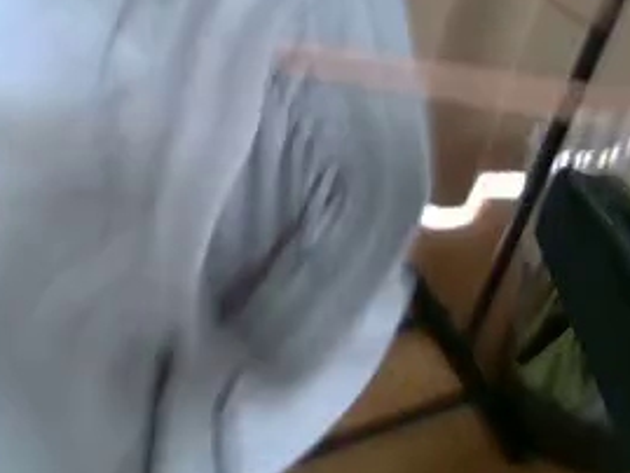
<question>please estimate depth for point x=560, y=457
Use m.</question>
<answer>1.264 meters</answer>
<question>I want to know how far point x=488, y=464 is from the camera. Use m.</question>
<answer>1.258 meters</answer>
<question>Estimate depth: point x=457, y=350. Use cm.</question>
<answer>137.3 centimeters</answer>
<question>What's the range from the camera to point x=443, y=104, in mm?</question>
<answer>1291 millimeters</answer>
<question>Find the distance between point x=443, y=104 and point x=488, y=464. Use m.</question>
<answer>0.581 meters</answer>
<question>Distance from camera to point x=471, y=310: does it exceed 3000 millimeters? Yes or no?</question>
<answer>No</answer>
